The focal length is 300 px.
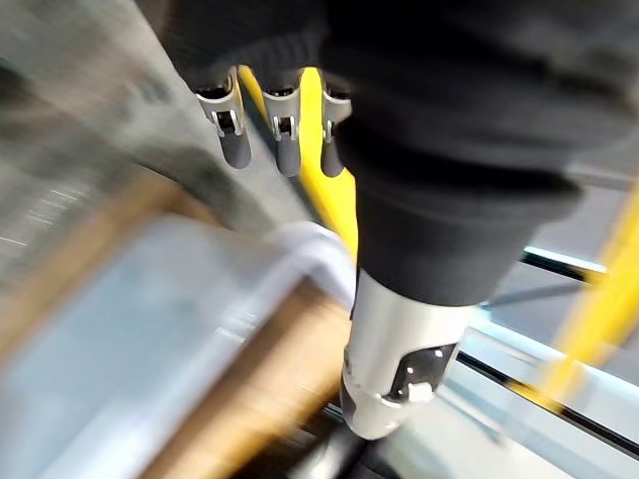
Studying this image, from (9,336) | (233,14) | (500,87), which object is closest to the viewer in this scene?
(500,87)

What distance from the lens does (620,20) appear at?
48 mm

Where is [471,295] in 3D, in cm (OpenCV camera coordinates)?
(4.5, 1.7, 8.9)

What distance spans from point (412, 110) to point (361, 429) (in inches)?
5.81

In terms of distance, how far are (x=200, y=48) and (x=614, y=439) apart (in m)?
1.117

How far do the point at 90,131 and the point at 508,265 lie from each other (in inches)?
23.34

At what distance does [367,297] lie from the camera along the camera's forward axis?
10.6cm

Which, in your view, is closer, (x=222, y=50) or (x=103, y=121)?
(x=222, y=50)

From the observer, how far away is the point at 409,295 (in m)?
0.092

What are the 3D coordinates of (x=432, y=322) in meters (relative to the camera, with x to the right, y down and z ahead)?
(0.037, 0.027, 0.098)

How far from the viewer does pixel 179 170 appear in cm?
58.8

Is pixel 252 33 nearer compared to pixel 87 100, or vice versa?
pixel 252 33

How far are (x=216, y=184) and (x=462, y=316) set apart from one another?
0.622 m

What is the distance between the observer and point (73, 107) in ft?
1.511

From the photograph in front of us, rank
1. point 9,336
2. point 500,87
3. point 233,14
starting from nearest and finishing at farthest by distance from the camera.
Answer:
point 500,87
point 233,14
point 9,336

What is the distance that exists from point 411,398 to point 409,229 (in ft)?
0.268

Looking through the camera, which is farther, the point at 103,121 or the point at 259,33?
the point at 103,121

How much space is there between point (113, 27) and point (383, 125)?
1.903 ft

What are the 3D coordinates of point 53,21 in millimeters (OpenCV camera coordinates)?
(-355, -290, 416)

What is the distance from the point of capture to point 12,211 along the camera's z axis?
1.463ft

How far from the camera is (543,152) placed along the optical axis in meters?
0.060

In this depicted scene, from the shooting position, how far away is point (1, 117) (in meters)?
0.411

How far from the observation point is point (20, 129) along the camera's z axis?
42.7 cm
